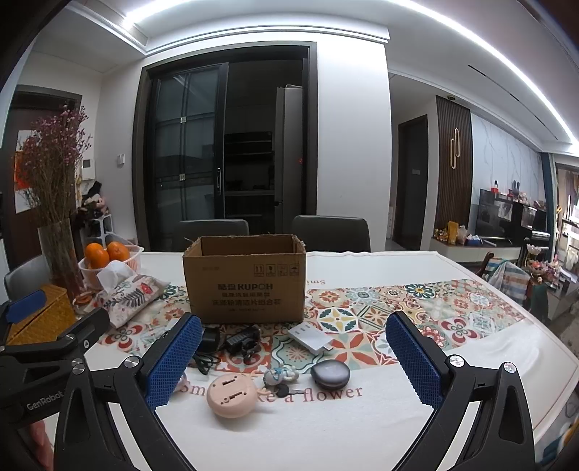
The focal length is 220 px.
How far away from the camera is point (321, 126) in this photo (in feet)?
4.731

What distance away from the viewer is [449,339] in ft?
1.156

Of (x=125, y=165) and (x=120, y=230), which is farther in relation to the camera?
(x=120, y=230)

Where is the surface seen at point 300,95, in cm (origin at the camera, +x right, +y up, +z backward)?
(6.7, 127.3, -152.8)

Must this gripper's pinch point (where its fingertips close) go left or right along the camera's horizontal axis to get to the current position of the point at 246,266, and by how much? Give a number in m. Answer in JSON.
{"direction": "left", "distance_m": 0.083}

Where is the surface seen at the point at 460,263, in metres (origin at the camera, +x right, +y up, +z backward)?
(2.080, -0.168, -2.197)

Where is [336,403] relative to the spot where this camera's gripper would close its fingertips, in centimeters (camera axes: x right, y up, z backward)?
(6.1, -17.9, -12.7)

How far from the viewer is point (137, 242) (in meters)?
1.641

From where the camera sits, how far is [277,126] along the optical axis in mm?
1673

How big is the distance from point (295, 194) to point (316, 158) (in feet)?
1.269

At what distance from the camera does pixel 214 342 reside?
1.110ft

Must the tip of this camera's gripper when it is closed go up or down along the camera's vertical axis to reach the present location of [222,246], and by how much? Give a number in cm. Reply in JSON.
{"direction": "up", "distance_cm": 4.5}

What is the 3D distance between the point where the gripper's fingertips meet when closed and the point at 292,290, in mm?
288

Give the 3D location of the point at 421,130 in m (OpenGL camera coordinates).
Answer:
(1.876, 1.735, -2.535)

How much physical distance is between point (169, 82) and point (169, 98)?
18.2 cm

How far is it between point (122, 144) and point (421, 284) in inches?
90.40

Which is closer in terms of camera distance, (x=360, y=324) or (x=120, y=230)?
(x=360, y=324)

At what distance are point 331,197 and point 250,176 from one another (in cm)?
228.6

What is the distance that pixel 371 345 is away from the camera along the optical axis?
0.371 m

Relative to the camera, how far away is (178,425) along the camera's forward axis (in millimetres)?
198

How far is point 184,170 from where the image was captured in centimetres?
161.2

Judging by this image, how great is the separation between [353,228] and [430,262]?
39.9cm

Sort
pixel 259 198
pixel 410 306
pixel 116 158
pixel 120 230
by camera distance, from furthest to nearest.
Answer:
pixel 259 198 > pixel 120 230 > pixel 116 158 > pixel 410 306

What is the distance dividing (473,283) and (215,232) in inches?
40.35

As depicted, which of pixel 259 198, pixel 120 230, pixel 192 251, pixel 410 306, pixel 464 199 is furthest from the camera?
pixel 259 198

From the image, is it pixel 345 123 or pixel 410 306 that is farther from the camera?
pixel 345 123

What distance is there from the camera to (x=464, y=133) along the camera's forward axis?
204.6 cm
